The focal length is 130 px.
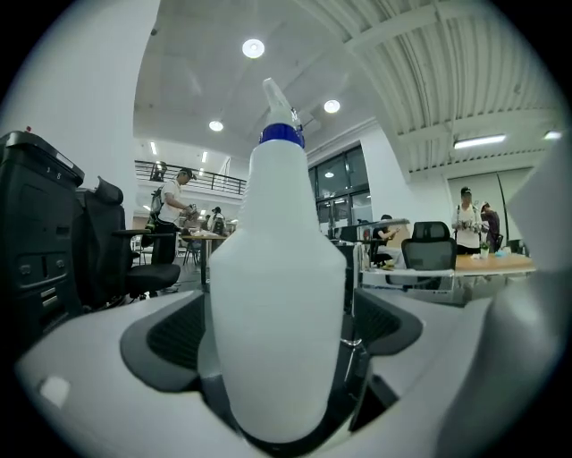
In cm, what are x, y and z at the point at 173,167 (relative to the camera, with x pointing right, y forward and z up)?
(-437.1, 411.5, 238.8)

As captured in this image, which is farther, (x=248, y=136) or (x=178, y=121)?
(x=248, y=136)

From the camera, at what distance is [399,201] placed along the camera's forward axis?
10.567ft

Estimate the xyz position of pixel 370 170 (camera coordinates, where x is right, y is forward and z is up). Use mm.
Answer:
(2809, 3835, 1933)

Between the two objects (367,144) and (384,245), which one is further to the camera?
(367,144)

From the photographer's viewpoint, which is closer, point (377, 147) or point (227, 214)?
point (377, 147)

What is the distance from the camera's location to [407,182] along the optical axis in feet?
9.87

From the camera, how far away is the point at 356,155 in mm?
4601

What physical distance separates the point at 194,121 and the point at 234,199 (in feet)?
12.22

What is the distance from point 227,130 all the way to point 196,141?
4.701 ft

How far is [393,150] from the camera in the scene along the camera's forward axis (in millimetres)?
1882

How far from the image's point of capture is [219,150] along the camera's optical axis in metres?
5.26

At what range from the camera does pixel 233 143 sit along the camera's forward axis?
5.36 meters

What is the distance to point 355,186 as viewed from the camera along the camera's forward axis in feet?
15.16

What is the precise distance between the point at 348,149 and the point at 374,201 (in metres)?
2.50

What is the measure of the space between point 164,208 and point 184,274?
153.7cm

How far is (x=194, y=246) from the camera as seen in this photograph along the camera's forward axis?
3.07m
